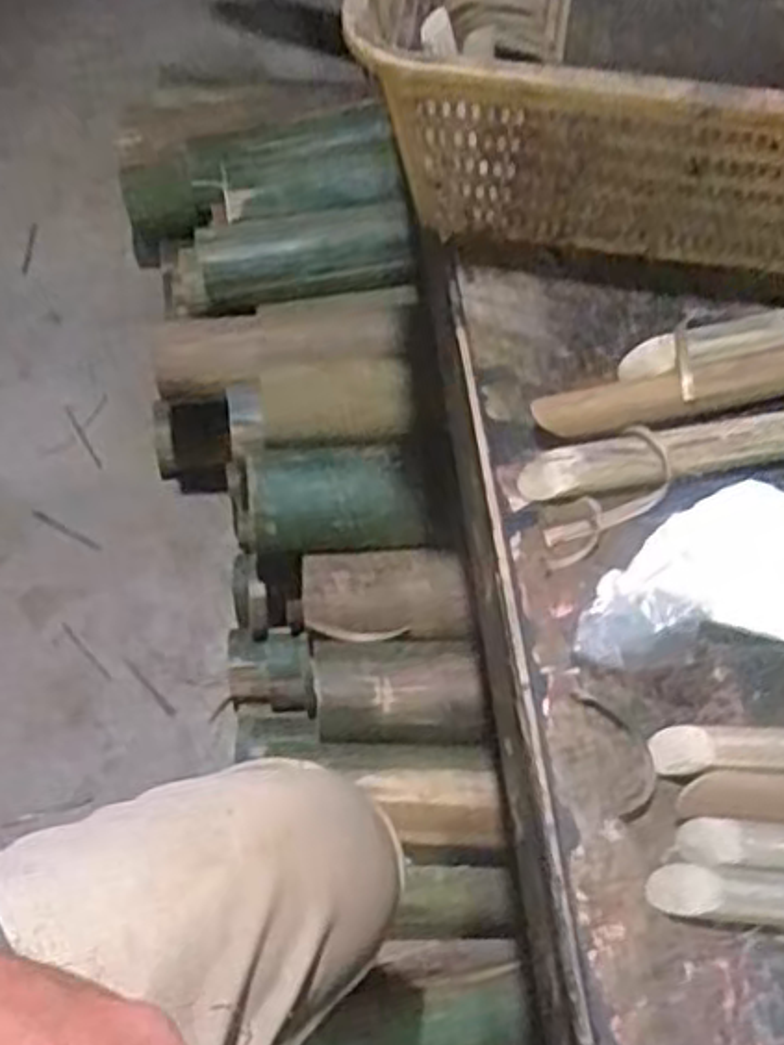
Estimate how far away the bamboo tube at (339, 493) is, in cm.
85.8
